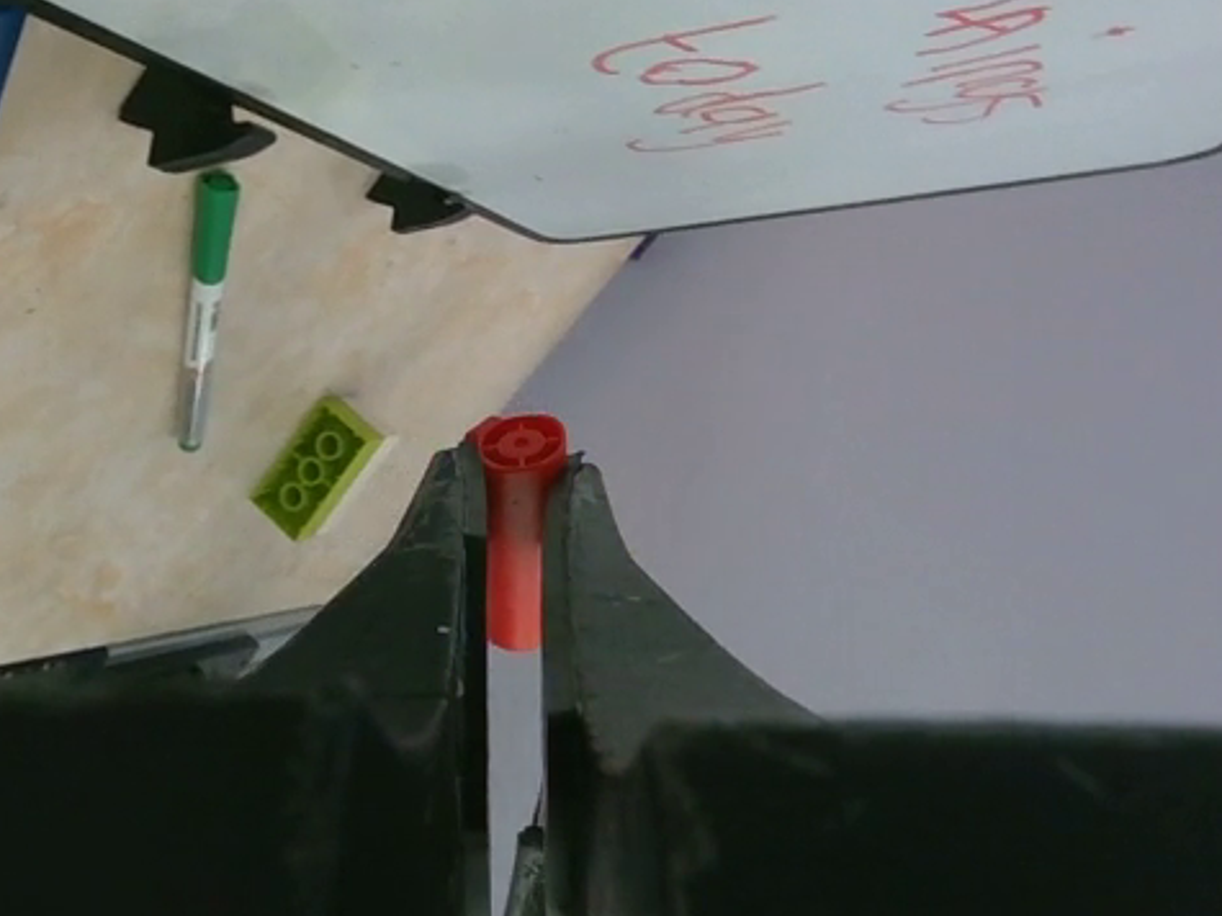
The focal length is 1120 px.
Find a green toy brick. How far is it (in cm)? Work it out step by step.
Position in the image: (320, 464)
Opposite edges: (275, 524), (356, 414)
Apparent span = sqrt((356 - 275)^2 + (524 - 414)^2) = 137 px
Physical span: about 6.9 cm
Distance = focal length * physical span / apparent span = 1120 * 6.9 / 137 = 56.4 cm
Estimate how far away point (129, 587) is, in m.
0.50
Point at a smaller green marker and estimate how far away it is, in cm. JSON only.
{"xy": [209, 302], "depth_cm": 36.5}
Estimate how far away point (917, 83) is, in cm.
32.0
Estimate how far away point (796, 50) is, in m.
0.28
